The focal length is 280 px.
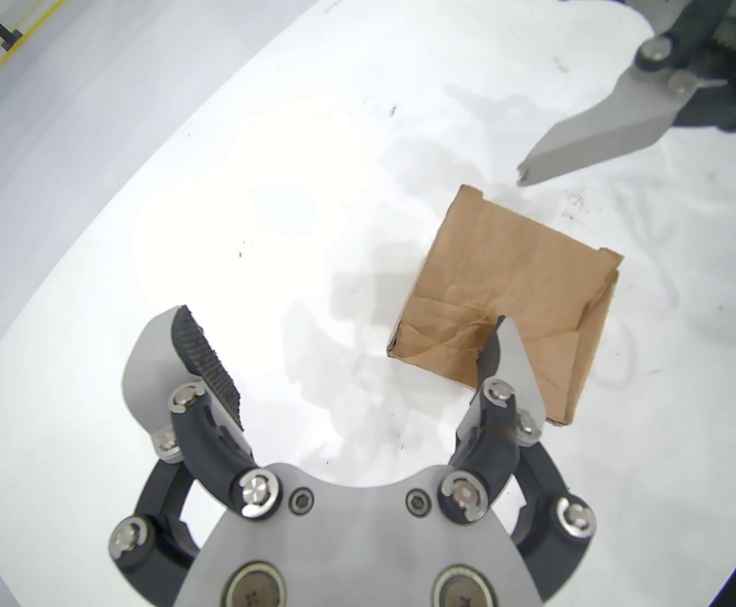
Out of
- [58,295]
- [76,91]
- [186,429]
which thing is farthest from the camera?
[76,91]

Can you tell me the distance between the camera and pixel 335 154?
8.92 inches

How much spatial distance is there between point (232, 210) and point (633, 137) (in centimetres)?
24.1

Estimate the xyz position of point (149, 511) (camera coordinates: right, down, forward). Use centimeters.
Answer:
(-5.2, 5.1, 6.5)

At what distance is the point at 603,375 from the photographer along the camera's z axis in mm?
189

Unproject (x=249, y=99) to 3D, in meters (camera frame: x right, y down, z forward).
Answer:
(-0.098, -0.189, 0.240)

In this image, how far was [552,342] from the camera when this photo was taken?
120mm

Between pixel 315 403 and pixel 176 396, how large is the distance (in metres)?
0.137

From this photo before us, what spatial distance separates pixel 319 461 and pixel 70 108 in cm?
180.2

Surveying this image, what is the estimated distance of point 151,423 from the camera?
0.237 feet

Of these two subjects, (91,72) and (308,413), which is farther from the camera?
(91,72)

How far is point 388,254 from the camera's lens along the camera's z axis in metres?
0.212

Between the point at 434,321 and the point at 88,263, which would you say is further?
the point at 88,263

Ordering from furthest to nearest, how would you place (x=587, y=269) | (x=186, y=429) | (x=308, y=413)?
1. (x=308, y=413)
2. (x=587, y=269)
3. (x=186, y=429)

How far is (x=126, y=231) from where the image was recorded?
8.97 inches

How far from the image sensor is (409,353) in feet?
0.398

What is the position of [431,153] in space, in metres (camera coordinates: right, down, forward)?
(0.061, -0.127, 0.222)

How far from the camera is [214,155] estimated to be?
233 millimetres

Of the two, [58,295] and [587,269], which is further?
[58,295]

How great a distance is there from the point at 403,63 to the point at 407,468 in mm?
334

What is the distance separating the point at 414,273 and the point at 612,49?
0.295 metres

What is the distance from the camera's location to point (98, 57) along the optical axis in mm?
1106

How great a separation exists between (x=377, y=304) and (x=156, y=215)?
20.3 cm
